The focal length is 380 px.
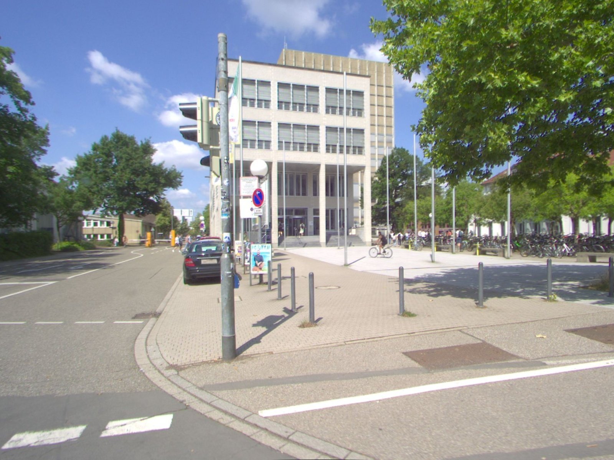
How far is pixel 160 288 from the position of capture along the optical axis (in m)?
12.1

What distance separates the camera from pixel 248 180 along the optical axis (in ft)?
50.6

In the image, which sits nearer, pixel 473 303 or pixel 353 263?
pixel 473 303

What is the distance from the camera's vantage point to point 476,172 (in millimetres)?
9809

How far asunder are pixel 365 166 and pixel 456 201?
12.2 meters

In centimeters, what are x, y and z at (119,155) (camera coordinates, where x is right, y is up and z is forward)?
(-2915, 1116, 6012)

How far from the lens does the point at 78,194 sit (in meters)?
45.5

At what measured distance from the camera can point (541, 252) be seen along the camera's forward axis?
22.6m

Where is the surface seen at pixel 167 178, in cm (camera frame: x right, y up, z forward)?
(-2327, 826, 6425)

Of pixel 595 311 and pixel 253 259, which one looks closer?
pixel 595 311

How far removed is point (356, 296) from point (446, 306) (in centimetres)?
238

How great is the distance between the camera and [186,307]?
860 cm

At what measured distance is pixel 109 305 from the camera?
8976 mm

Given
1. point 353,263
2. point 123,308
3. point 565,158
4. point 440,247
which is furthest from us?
point 440,247

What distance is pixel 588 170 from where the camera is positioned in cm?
1249

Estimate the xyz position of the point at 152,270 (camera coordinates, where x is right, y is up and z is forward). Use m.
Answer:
(-7.20, -1.83, 17.85)

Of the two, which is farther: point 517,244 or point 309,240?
point 309,240

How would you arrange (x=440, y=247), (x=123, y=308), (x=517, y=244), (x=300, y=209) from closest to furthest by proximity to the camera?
(x=123, y=308) → (x=517, y=244) → (x=440, y=247) → (x=300, y=209)

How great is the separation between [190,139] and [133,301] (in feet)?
20.7

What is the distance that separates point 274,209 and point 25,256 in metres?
21.6

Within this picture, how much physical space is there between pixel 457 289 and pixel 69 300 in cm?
982

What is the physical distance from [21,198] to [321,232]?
86.8 ft

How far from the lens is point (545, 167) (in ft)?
34.4
